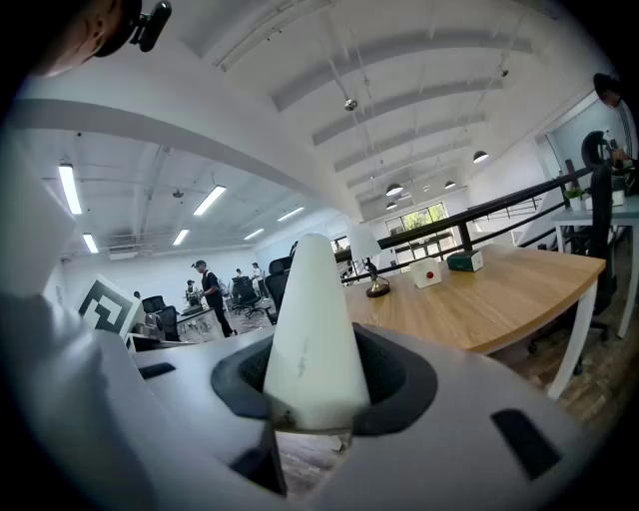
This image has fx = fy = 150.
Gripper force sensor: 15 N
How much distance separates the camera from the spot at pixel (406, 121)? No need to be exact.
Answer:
9 feet.
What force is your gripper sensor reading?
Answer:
My gripper force sensor reads 15 N.
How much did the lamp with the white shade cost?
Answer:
I can't tell the lamp's price from this photo.
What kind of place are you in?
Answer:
An open-plan office
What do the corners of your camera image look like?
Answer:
Dark, with a rounded fisheye vignette
